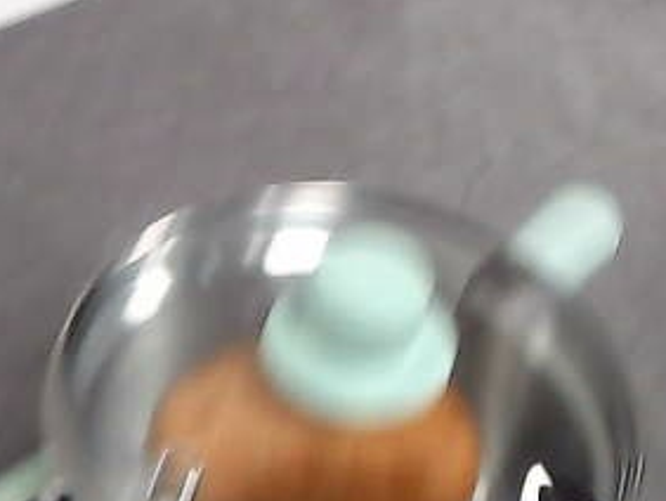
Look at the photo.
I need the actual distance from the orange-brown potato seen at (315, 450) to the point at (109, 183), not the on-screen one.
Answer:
0.318 m
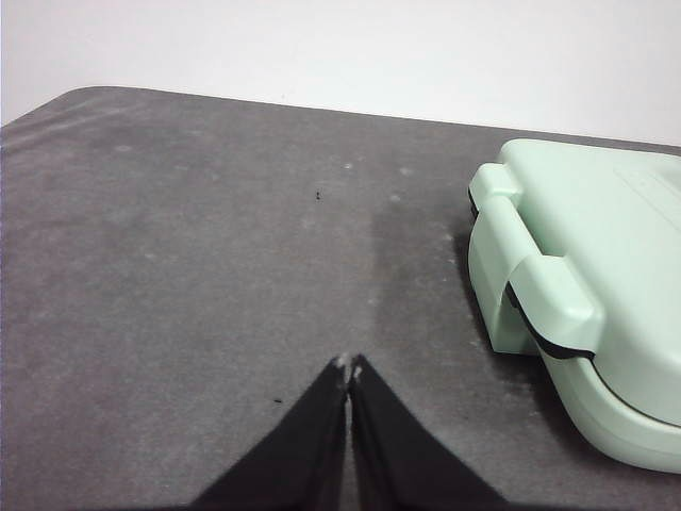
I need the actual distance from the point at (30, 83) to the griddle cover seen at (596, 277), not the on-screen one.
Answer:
0.755 m
